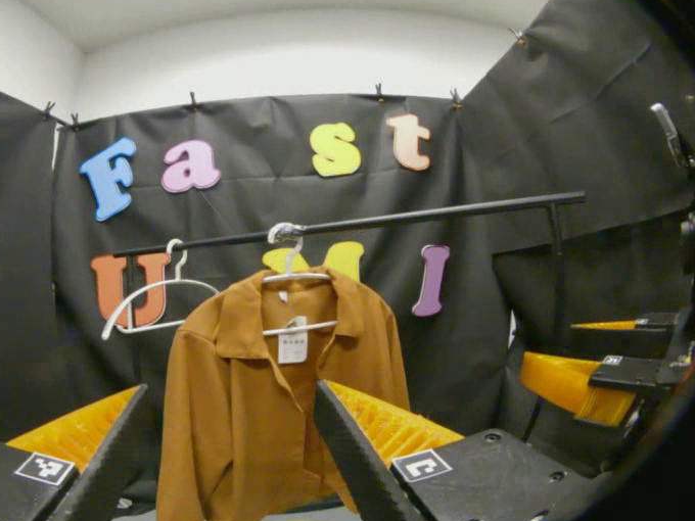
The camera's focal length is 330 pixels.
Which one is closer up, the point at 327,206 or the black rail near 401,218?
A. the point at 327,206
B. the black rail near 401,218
B

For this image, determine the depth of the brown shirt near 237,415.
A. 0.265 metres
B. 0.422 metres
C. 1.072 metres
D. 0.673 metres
B

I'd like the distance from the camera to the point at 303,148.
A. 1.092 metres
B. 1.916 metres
A

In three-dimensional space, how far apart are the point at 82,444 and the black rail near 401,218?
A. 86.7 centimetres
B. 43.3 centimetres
B

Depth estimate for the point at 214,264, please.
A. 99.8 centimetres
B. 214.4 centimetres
A

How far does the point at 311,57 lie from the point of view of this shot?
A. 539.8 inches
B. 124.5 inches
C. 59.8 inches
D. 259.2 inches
C

